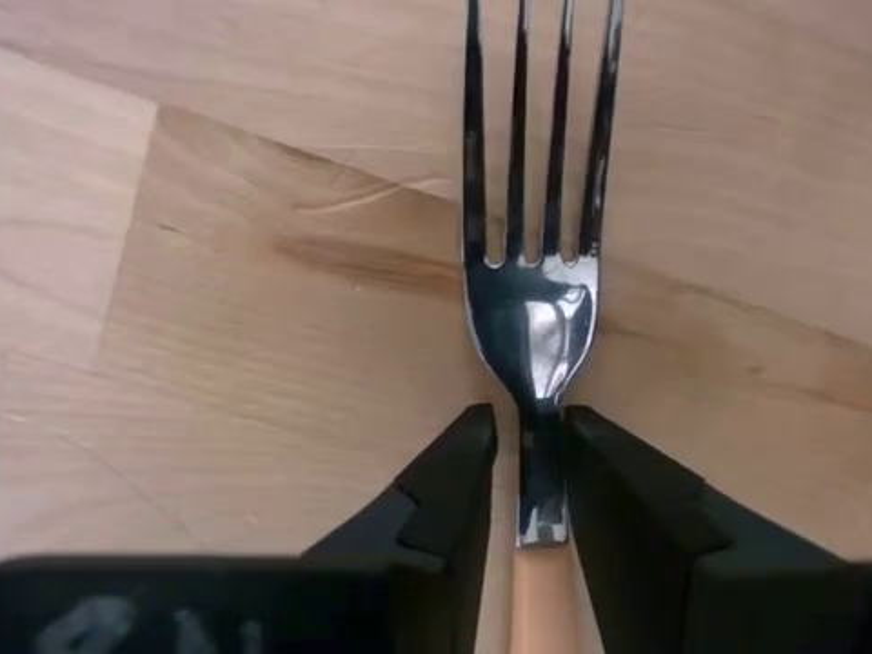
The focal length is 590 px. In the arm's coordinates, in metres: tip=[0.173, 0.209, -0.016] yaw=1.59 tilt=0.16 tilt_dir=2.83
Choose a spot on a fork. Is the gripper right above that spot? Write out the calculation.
Fork: at (535, 273)
Where the gripper would land: (532, 428)
Offset right in the picture ≈ 0.000 m
Offset up in the picture ≈ 0.029 m
Picture right, in the arm's axes = (cos(yaw), sin(yaw)) = (cos(1.59), sin(1.59)) = (-0.019, 1.000)
Picture up, in the arm's axes = (-sin(yaw), cos(yaw)) = (-1.000, -0.019)
Move = offset right · picture right + offset up · picture up = 0.000 · (-0.019, 1.000) + 0.029 · (-1.000, -0.019) = (-0.029, -0.001) m
Target = tip + move = (0.173, 0.209) + (-0.029, -0.001) = (0.144, 0.208) m
Distance to move = √((-0.029)² + (-0.001)²) = 0.029 m
Lined up (within 0.02 m)? 0.029 ≥ 0.02, so no
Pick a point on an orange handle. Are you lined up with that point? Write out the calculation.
Orange handle: at (542, 609)
Where the gripper would land: (532, 428)
Offset right in the picture ≈ 0.002 m
Offset up in the picture ≈ -0.035 m
Picture right, in the arm's axes = (cos(yaw), sin(yaw)) = (cos(1.59), sin(1.59)) = (-0.019, 1.000)
Picture up, in the arm's axes = (-sin(yaw), cos(yaw)) = (-1.000, -0.019)
Move = offset right · picture right + offset up · picture up = 0.002 · (-0.019, 1.000) + (-0.035) · (-1.000, -0.019) = (0.035, 0.003) m
Target = tip + move = (0.173, 0.209) + (0.035, 0.003) = (0.208, 0.212) m
Distance to move = √(0.035² + 0.003²) = 0.035 m
Lined up (within 0.02 m)? 0.035 ≥ 0.02, so no
